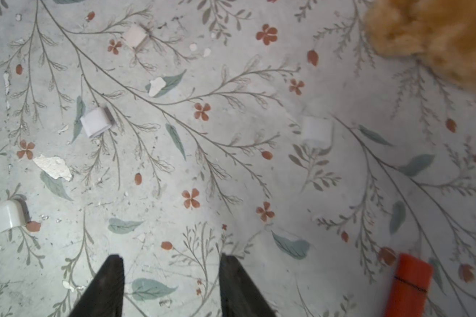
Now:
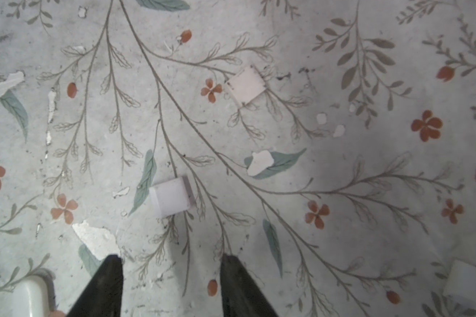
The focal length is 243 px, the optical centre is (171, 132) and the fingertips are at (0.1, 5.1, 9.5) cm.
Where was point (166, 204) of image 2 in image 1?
[92, 127]
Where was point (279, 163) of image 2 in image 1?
[169, 84]
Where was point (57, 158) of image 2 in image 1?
[16, 117]
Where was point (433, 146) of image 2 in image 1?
[274, 46]
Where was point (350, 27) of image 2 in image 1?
out of view
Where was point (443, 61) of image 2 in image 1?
out of view
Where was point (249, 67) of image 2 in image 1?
[134, 24]
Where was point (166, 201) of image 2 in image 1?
[92, 125]
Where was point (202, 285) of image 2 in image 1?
[131, 178]
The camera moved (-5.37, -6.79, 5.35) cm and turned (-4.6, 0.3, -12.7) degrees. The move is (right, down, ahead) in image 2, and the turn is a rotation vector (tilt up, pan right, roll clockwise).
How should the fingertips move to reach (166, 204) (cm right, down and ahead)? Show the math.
Match in image 1: (92, 127)
Lens distortion: small
With the camera's turn undone = (92, 127) rotated by (4.6, -0.3, 12.7) degrees = (95, 90)
Parallax in y = 90 − 204 = -114 px
Pixels from centre = 90 − 132 = -42 px
Depth = (focal length × move down − pixels from centre × move ahead) / parallax = (243 × (-6.79) − (-42) × 5.35) / (-114) = (-1649.97 − (-224.7)) / (-114) = -1425.27 / (-114) = 12.5 cm
Right of the camera ≈ -0.3 cm
Down from the camera ≈ 3.5 cm
From the fingertips = (right, down, depth) − fingertips = (-0.3, 3.5, 12.5) − (0.1, 5.1, 9.5) = (-0.4, -1.6, 3.0) cm
Would closing now pinch that exact spot? no
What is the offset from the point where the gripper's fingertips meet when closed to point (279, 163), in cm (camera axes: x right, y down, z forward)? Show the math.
Match in image 1: (169, 84)
Lens distortion: small
With the camera's turn undone = (169, 84) rotated by (4.6, -0.3, 12.7) degrees = (181, 64)
Parallax in y = 64 − 163 = -99 px
Pixels from centre = 64 − 132 = -68 px
Depth = (focal length × move down − pixels from centre × move ahead) / parallax = (243 × (-6.79) − (-68) × 5.35) / (-99) = (-1649.97 − (-363.8)) / (-99) = -1286.17 / (-99) = 13.0 cm
Right of the camera = (x − centre x) × depth / focal length = (279 − 171) × 13.0 / 243 = 5.8 cm
Down from the camera = (y − centre y) × depth / focal length = (163 − 132) × 13.0 / 243 = 1.7 cm
From the fingertips = (right, down, depth) − fingertips = (5.8, 1.7, 13.0) − (0.1, 5.1, 9.5) = (5.7, -3.4, 3.5) cm
Would closing now pinch that exact spot? no
